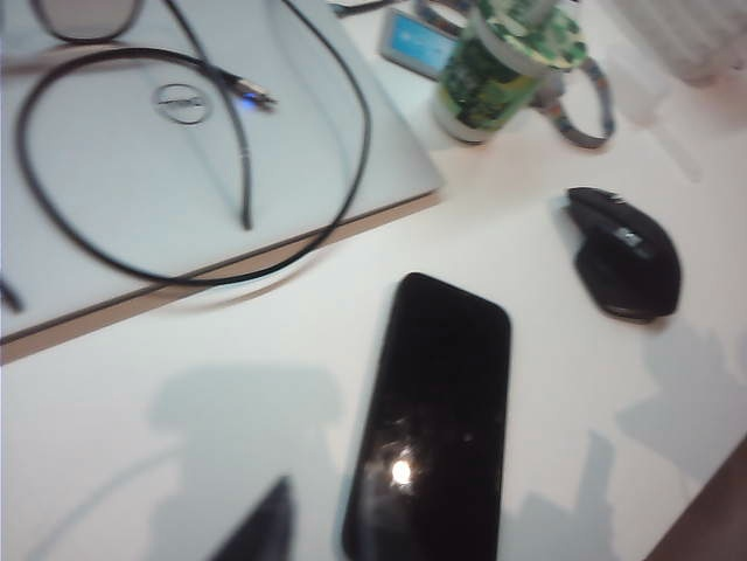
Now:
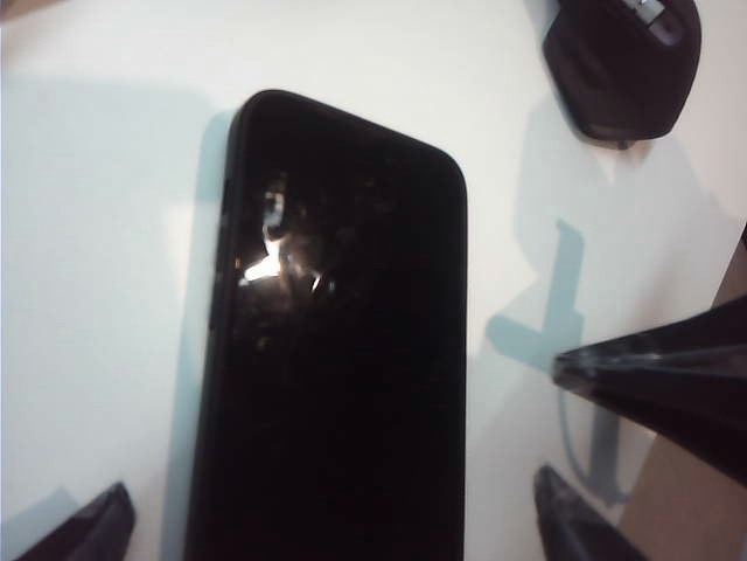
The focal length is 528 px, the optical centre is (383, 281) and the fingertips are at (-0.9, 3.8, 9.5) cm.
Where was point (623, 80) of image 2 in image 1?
[627, 279]
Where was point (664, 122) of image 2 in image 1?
[667, 305]
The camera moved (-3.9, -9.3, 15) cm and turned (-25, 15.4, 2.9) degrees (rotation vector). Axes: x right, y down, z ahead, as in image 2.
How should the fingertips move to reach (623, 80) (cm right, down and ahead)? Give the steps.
Match in image 1: (627, 279)
Lens distortion: small
Without the rotation = (627, 279) rotated by (25, -15.4, -2.9) degrees = (478, 33)
Shift in x = 478 - 623 = -145 px
Pixels from centre = 478 - 383 = 95 px
Depth = (focal length * move right - pixels from centre * move ahead) / shift = (528 * (-3.9) - 95 * 15) / (-145) = (-2059.2 - 1425) / (-145) = -3484.2 / (-145) = 24.0 cm
Right of the camera = (x - centre x) * depth / focal length = (623 - 383) * 24.0 / 528 = 10.9 cm
Down from the camera = (y - centre y) * depth / focal length = (80 - 281) * 24.0 / 528 = -9.1 cm
From the fingertips = (right, down, depth) - fingertips = (10.9, -9.1, 24.0) - (-0.9, 3.8, 9.5) = (11.8, -12.9, 14.5) cm
Between the fingers? no
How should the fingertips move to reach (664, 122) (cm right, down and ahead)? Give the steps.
Match in image 1: (667, 305)
Lens distortion: small
Without the rotation = (667, 305) rotated by (25, -15.4, -2.9) degrees = (512, 61)
Shift in x = 512 - 664 = -152 px
Pixels from centre = 512 - 383 = 129 px
Depth = (focal length * move right - pixels from centre * move ahead) / shift = (528 * (-3.9) - 129 * 15) / (-152) = (-2059.2 - 1935) / (-152) = -3994.2 / (-152) = 26.3 cm
Right of the camera = (x - centre x) * depth / focal length = (664 - 383) * 26.3 / 528 = 14.0 cm
Down from the camera = (y - centre y) * depth / focal length = (122 - 281) * 26.3 / 528 = -7.9 cm
From the fingertips = (right, down, depth) - fingertips = (14.0, -7.9, 26.3) - (-0.9, 3.8, 9.5) = (14.9, -11.7, 16.8) cm
Between the fingers? no
